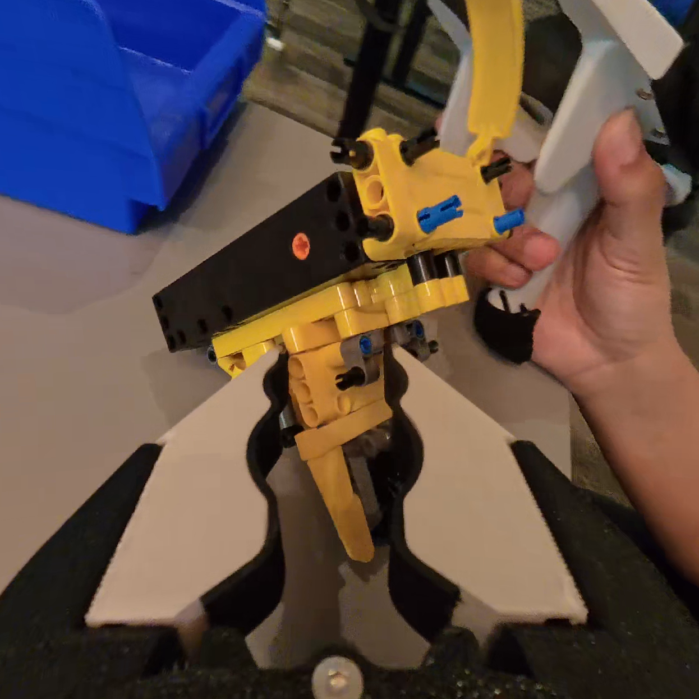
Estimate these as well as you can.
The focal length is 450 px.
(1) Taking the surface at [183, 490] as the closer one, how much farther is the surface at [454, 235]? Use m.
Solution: around 0.046 m
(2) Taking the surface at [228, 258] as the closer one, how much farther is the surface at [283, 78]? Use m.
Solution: around 1.950 m
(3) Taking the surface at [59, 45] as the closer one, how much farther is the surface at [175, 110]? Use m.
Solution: around 0.061 m
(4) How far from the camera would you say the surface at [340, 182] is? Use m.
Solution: around 0.115 m
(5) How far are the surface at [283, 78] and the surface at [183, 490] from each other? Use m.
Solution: around 2.355 m
